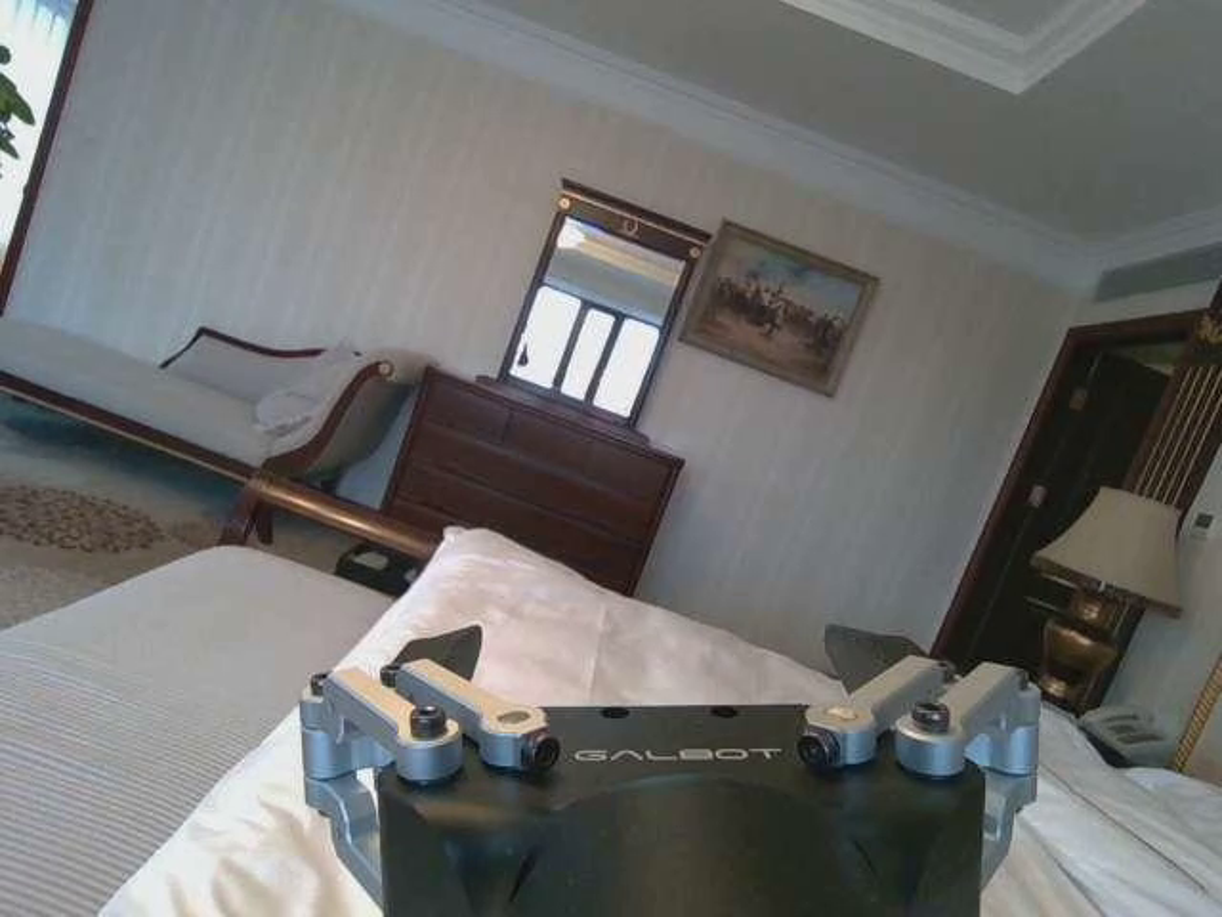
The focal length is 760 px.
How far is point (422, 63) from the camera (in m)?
3.494
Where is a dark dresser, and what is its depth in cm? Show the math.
Position in the image: (533, 478)
Endpoints: (405, 437), (660, 525)
Apparent size = √((660 − 405)² + (525 − 437)²) = 270 px
Physical size ≈ 114.7 cm
Depth = focal length × physical size ÷ apparent size = 760 × 114.7 ÷ 270 = 322.9 cm
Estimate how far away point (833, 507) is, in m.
3.712
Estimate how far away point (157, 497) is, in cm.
297.4
